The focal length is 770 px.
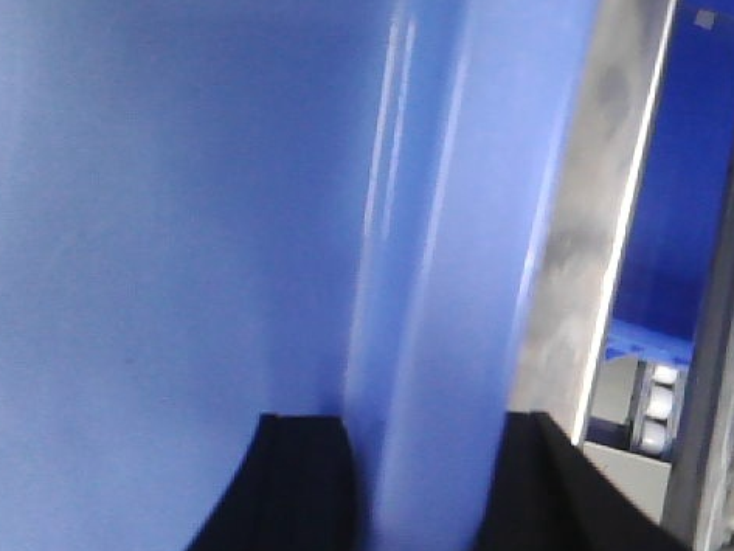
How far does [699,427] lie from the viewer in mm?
239

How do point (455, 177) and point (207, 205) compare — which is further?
point (207, 205)

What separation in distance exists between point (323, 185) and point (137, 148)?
3.6cm

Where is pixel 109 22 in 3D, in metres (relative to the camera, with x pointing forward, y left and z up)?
(0.148, 0.049, 0.049)

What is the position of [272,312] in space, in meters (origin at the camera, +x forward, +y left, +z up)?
(0.152, 0.019, -0.007)

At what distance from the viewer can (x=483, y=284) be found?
90mm

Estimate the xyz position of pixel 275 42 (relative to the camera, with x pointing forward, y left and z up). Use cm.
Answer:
(14.8, 1.8, 4.5)

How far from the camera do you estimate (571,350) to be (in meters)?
0.188

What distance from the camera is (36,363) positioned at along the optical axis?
15.3cm

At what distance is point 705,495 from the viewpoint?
230 mm

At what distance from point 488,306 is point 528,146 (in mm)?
19

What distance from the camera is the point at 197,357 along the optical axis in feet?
0.498

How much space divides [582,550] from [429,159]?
0.048 meters

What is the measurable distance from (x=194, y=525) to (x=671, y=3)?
0.169 m

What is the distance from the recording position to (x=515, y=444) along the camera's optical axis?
0.099 metres

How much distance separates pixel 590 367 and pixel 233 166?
10.1 centimetres

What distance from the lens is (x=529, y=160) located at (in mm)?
87

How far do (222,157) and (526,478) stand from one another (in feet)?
0.286

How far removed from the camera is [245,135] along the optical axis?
0.148 m

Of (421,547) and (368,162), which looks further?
(368,162)

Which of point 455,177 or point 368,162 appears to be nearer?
point 455,177
